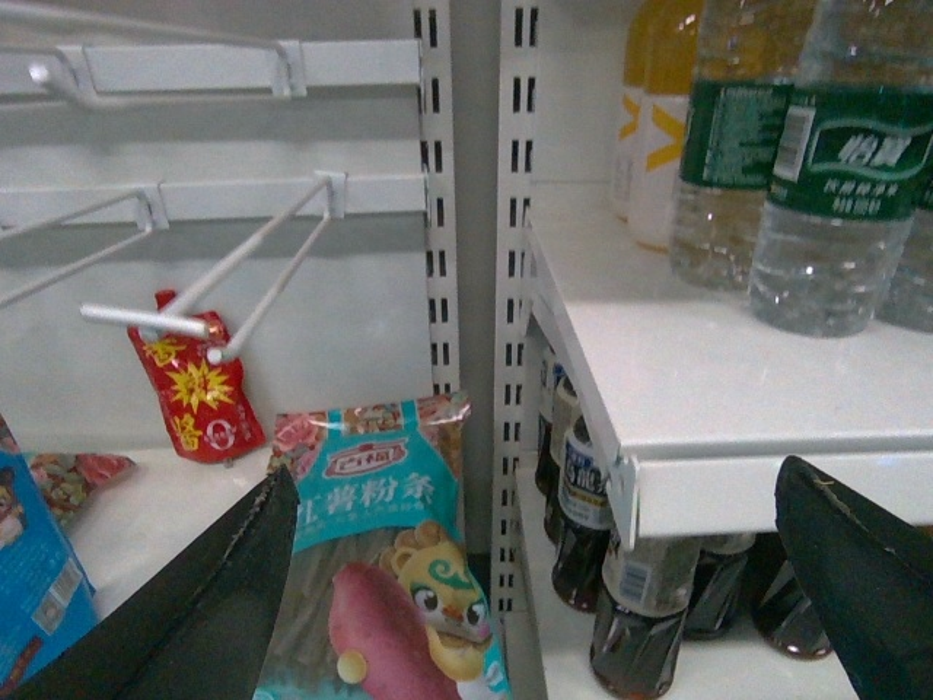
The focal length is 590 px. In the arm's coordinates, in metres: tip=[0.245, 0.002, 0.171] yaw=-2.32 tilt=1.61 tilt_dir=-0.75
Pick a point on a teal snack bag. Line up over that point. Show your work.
Teal snack bag: pixel (388, 568)
Going straight down, the gripper lands: below the image
Offset right in the image ≈ -0.075 m
Offset up in the image ≈ 0.225 m
Image right, in the arm's axes = (cos(yaw), sin(yaw)) = (cos(-2.32), sin(-2.32)) = (-0.681, -0.732)
Image up, in the arm's axes = (-sin(yaw), cos(yaw)) = (0.732, -0.681)
Move = offset right * image right + offset up * image up = -0.075 * (-0.681, -0.732) + 0.225 * (0.732, -0.681) = (0.216, -0.098) m
Target = tip + move = (0.245, 0.002) + (0.216, -0.098) = (0.461, -0.096) m
Length of the move = sqrt(0.216^2 + (-0.098)^2) = 0.237 m
Lined up to begin with (within 0.02 m)? 0.237 >= 0.02, so no
